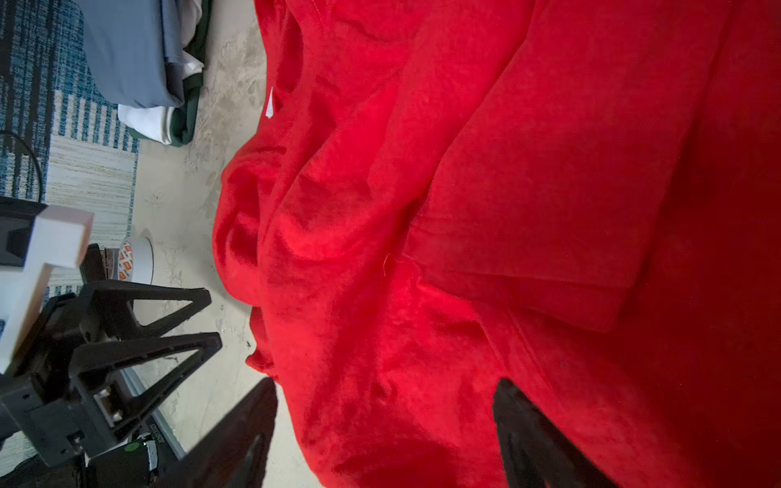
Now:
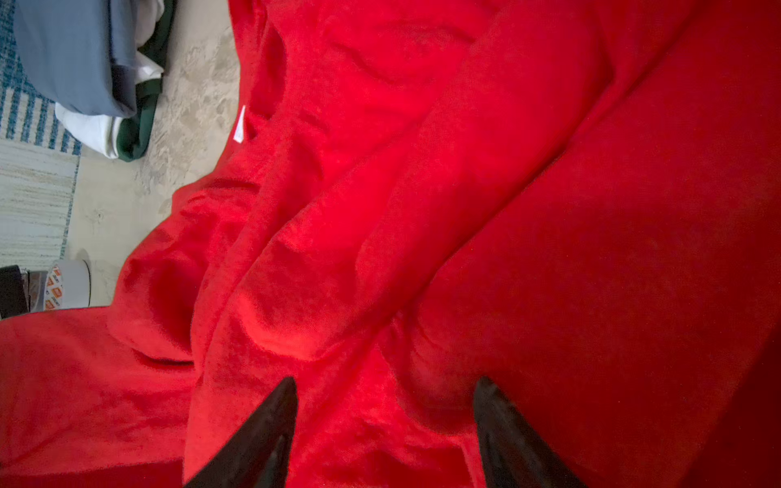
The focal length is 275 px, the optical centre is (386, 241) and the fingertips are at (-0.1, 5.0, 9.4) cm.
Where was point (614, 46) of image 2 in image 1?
out of view
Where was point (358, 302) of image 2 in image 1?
[373, 205]
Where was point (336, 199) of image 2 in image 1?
[346, 135]
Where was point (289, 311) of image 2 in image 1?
[316, 222]
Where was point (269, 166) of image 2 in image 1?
[294, 128]
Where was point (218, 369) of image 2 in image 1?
[270, 275]
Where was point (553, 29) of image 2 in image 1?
out of view
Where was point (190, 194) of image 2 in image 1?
[234, 160]
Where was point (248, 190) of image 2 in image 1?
[277, 152]
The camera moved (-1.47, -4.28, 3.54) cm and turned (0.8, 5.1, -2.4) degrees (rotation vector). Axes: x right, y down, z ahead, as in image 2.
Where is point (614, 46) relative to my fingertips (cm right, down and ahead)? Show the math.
Same point in image 1: out of view, so can't triangulate
Depth ≈ 9.8 cm
Right of the camera ≈ 8.2 cm
Down from the camera ≈ -6.5 cm
Offset = (right, down, depth) − fingertips = (8.2, -6.5, 9.8) − (-0.1, 5.0, 9.4) = (8.3, -11.5, 0.4) cm
Would the fingertips close on that exact spot? no
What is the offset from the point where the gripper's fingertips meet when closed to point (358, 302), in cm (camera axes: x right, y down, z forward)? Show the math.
Same point in image 1: (373, 205)
Lens distortion: small
Corrected for the turn = (373, 205) rotated by (-0.8, -5.1, 2.4) degrees = (350, 208)
Disparity in y = 208 − 302 = -94 px
Pixels from centre = 208 − 241 = -33 px
Depth = (focal length × move down − pixels from centre × move ahead) / disparity = (275 × (-4.28) − (-33) × 3.54) / (-94) = (-1177 − (-116.82)) / (-94) = -1060.18 / (-94) = 11.3 cm
Right of the camera = (x − centre x) × depth / focal length = (358 − 386) × 11.3 / 275 = -1.2 cm
Down from the camera = (y − centre y) × depth / focal length = (302 − 241) × 11.3 / 275 = 2.5 cm
Offset = (right, down, depth) − fingertips = (-1.2, 2.5, 11.3) − (-0.1, 5.0, 9.4) = (-1.1, -2.5, 1.9) cm
Would the fingertips close on that exact spot? no
